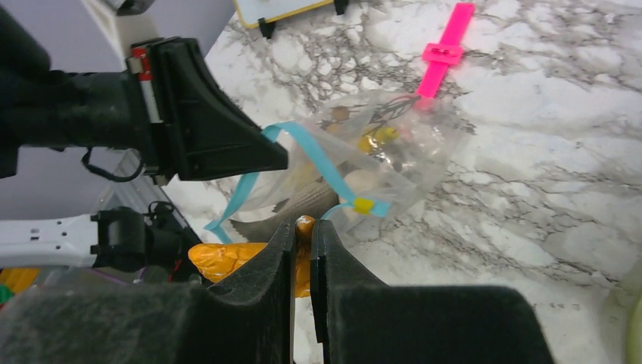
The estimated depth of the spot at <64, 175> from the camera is 664 mm.
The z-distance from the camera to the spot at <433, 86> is 423 mm.
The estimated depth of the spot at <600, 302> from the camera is 306 mm.
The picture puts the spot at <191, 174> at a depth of 251 mm.
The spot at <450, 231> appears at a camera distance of 382 mm.
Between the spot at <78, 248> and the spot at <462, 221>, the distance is 490 mm.
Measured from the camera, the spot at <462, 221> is 379 mm away.
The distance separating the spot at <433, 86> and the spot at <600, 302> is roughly 291 mm.
